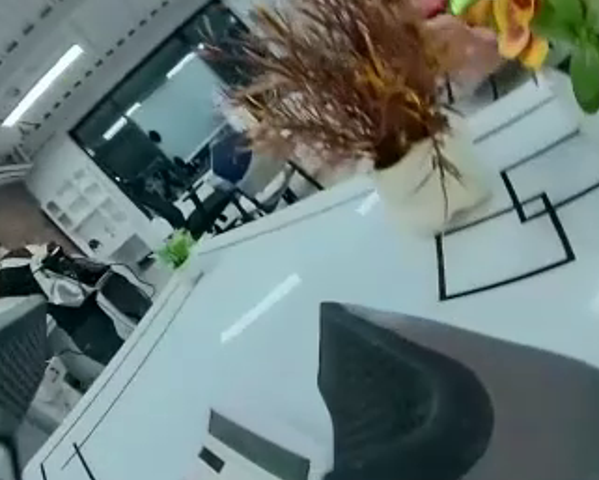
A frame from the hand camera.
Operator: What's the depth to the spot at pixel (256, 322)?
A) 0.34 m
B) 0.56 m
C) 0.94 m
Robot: A)
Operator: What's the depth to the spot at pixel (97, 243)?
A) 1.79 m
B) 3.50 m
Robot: B)
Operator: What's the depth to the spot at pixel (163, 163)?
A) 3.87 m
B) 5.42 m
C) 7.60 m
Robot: A)
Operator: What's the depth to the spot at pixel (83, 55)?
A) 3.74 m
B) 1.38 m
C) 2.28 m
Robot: C)
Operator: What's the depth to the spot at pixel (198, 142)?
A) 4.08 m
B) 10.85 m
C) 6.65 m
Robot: A)
